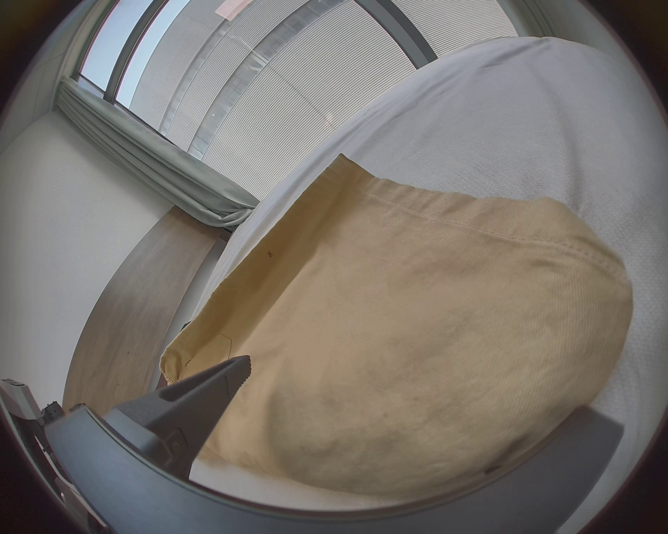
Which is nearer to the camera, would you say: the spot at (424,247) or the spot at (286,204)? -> The spot at (424,247), it seems.
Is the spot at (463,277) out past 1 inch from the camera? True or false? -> true
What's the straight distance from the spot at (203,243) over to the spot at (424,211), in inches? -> 50 inches
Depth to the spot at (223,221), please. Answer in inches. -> It's 42 inches away.
